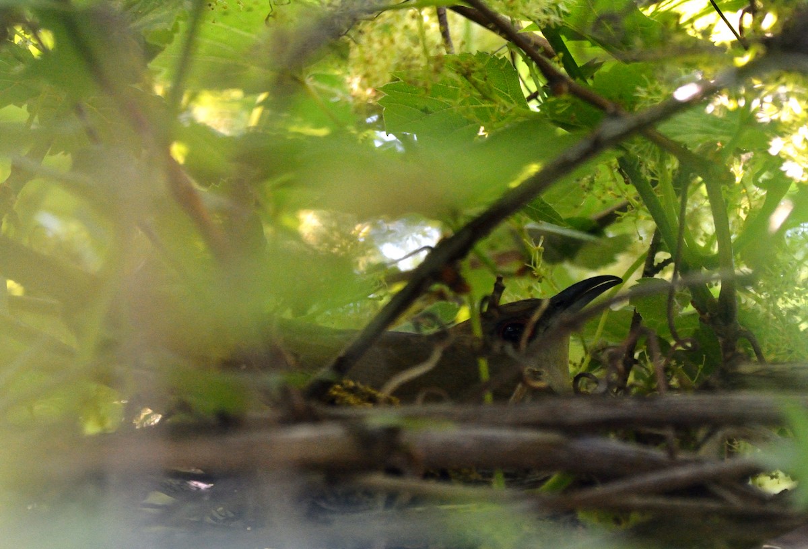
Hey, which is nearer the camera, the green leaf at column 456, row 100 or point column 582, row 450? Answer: Point column 582, row 450 is the nearer one.
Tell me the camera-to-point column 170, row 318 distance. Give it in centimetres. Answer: Maybe 28.2 centimeters.
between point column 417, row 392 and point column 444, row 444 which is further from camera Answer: Farther: point column 417, row 392
